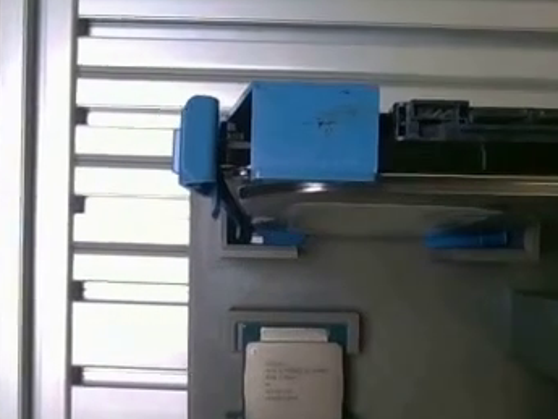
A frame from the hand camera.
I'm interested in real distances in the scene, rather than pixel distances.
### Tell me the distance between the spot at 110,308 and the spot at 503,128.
20.8 cm.

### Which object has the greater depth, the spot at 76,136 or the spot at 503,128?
The spot at 76,136.

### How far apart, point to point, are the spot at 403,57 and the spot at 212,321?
14.7 cm.

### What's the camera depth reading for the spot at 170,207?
29.3 cm.

